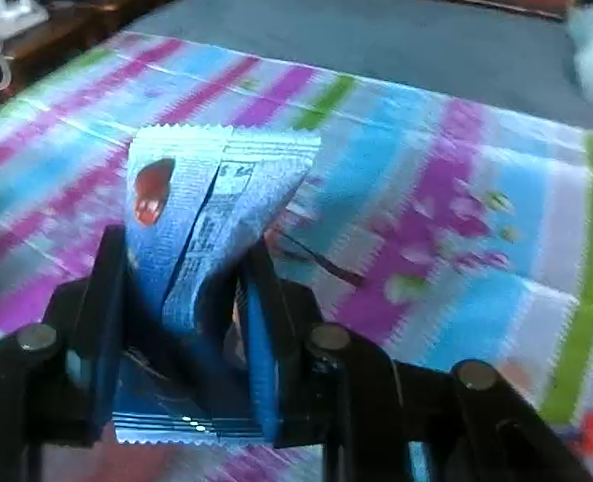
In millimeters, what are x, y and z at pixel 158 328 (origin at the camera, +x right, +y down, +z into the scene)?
(-31, 21, 110)

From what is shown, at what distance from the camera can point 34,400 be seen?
0.226 feet

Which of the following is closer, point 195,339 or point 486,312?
point 195,339

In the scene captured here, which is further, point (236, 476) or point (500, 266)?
point (500, 266)

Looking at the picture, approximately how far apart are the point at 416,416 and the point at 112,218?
0.574m

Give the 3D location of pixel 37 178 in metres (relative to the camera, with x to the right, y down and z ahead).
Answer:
(-0.376, -0.081, 0.644)

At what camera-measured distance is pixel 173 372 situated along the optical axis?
11.0 cm

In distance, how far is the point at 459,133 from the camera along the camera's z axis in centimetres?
72.2

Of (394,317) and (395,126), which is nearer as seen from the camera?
(394,317)

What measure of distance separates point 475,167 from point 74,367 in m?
0.668

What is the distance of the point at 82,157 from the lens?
68.3cm

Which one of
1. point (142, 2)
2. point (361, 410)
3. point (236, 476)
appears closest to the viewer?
point (361, 410)

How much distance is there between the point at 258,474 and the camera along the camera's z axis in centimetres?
38.4

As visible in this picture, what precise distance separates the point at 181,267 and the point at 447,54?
0.951 m

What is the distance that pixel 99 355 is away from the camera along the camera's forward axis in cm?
7.8

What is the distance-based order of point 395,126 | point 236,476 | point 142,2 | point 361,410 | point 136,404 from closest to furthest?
point 361,410
point 136,404
point 236,476
point 395,126
point 142,2

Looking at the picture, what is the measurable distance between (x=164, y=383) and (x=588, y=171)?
718 mm

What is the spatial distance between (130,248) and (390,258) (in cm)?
47.5

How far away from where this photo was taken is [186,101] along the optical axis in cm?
79.9

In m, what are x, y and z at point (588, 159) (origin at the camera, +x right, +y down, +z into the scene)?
(0.458, -0.091, 0.659)

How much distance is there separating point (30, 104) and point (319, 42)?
59.5 cm

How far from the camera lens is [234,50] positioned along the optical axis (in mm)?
939

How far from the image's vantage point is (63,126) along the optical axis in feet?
2.424
